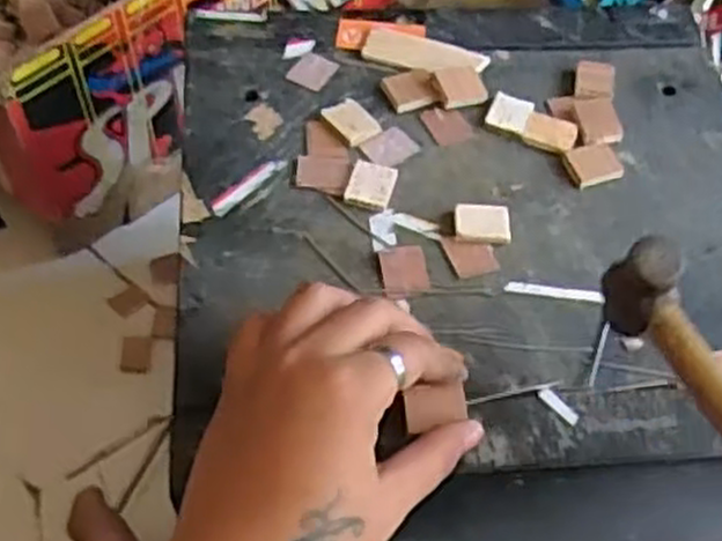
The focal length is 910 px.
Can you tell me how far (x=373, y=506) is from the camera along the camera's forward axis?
0.985ft

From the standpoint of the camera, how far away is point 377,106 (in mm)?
459

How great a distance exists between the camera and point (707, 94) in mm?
472

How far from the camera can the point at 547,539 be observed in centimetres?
42.4

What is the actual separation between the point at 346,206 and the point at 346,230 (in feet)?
0.041

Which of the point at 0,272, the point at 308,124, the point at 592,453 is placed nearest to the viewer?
the point at 592,453

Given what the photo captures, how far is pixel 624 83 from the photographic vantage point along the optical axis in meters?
0.476

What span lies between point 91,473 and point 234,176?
23.4 centimetres

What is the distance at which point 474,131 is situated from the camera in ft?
1.478

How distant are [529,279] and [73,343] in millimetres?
349

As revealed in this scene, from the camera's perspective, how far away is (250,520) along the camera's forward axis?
0.942 feet

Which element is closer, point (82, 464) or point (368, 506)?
point (368, 506)

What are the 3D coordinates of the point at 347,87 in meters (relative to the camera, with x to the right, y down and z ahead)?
(-0.006, -0.092, 0.466)

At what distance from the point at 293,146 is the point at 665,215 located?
0.178 m

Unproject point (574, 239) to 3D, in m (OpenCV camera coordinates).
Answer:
(0.097, -0.014, 0.414)

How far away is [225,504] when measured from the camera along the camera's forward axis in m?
0.294

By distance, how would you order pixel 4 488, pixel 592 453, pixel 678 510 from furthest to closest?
pixel 4 488, pixel 678 510, pixel 592 453

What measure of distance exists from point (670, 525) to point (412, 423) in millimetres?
159

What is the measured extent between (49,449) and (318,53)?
29.3cm

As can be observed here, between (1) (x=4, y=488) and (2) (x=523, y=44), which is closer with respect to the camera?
(2) (x=523, y=44)

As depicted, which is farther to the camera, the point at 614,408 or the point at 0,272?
the point at 0,272

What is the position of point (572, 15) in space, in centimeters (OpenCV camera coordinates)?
(11.6, -13.9, 50.2)

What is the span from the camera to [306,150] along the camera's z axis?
0.439 meters
